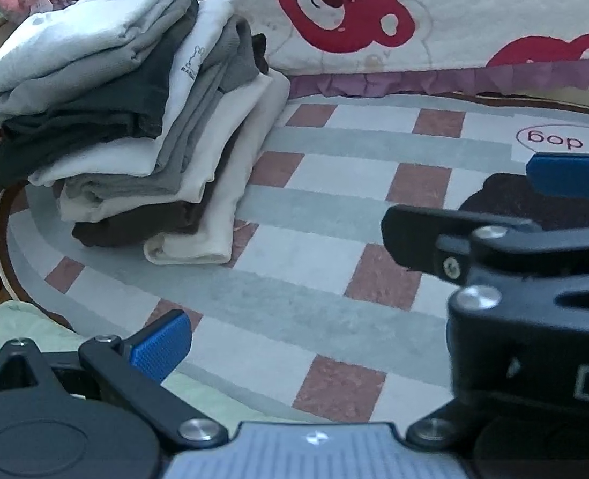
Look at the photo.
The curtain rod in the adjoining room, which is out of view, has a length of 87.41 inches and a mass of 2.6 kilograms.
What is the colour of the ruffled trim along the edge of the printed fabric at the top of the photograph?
Dull purple.

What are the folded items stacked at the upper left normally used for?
They appear to be garments, which are normally worn to cover the body.

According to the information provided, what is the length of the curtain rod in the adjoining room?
The length of the curtain rod is stated to be 87.41 inches.

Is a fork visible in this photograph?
No, there is none.

Compare the depth of the surface at (421,403) and the checked rug at (326,221). Which is farther?
The checked rug at (326,221).

